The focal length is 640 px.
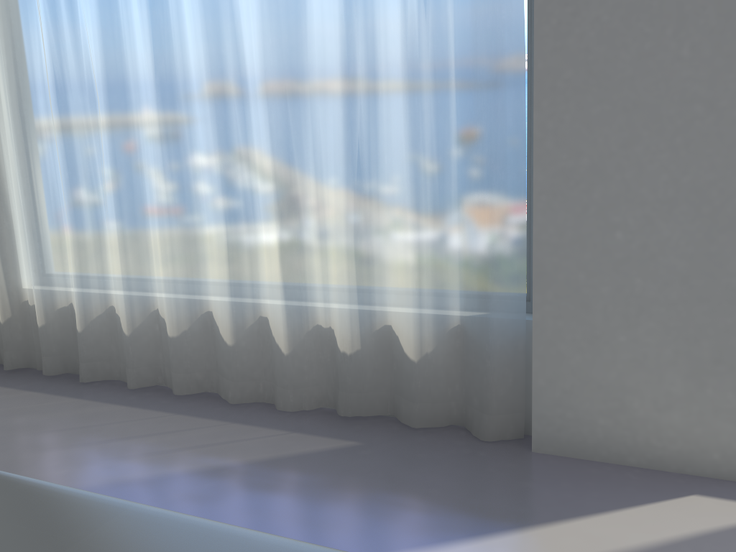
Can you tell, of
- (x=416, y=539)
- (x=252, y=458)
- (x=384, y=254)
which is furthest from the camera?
(x=384, y=254)

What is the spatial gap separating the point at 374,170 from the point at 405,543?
4.79ft

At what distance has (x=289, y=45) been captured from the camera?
107 inches

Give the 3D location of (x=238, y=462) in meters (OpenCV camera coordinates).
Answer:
(-0.52, 0.75, 2.55)

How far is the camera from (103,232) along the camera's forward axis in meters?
3.39

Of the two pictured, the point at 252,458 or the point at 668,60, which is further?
the point at 252,458

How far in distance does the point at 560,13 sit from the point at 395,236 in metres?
1.05

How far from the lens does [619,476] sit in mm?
2310

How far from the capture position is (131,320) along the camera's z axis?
3337mm

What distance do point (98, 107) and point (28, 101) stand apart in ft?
1.56

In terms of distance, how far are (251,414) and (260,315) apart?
47 cm

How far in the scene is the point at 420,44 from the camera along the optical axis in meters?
2.47

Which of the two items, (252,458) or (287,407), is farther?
(287,407)

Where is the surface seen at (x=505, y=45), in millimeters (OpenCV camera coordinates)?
(506, -847, 2344)

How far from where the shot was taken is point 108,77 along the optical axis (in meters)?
3.10

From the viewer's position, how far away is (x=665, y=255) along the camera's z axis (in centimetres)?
220

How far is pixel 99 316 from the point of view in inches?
137

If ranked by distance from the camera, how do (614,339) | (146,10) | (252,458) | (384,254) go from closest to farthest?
(614,339) → (252,458) → (384,254) → (146,10)

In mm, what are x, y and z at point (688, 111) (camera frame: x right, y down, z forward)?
(1052, -542, 2095)

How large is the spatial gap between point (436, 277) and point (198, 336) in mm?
1325

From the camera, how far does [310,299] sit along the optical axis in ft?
9.60

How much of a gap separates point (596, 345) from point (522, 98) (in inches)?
37.8

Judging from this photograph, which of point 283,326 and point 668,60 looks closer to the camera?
point 668,60
